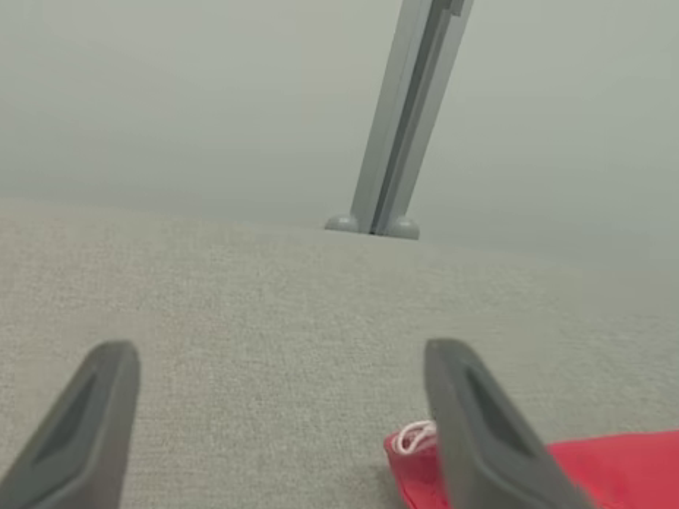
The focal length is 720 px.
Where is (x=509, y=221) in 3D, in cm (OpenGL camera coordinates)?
(19.6, 3.8, -85.4)

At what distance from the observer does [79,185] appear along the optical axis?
28.09 inches

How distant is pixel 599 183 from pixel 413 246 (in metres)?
0.448

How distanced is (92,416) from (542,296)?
0.389 meters

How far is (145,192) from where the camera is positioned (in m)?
0.733

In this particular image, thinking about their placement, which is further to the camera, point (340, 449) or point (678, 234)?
point (678, 234)

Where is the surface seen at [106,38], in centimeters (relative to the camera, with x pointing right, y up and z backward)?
(-21.3, 19.7, -64.5)

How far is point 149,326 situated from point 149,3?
0.412 metres

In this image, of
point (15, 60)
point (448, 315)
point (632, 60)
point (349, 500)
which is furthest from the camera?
point (632, 60)

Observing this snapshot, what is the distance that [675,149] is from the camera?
0.829m

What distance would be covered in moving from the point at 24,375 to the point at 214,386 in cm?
7.7

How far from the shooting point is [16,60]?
637mm

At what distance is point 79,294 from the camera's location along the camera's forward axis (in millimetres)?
341

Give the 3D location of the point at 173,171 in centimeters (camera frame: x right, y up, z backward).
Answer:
(-17.1, 8.5, -73.0)

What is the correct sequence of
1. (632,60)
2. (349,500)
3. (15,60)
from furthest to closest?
(632,60)
(15,60)
(349,500)

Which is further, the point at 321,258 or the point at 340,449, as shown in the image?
the point at 321,258

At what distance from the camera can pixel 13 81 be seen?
647mm

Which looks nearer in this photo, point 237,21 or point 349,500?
point 349,500

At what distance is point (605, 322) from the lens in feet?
1.414

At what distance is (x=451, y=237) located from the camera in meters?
0.851

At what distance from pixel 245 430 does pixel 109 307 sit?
10.1cm

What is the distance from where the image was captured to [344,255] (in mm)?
437

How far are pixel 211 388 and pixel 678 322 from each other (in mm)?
307
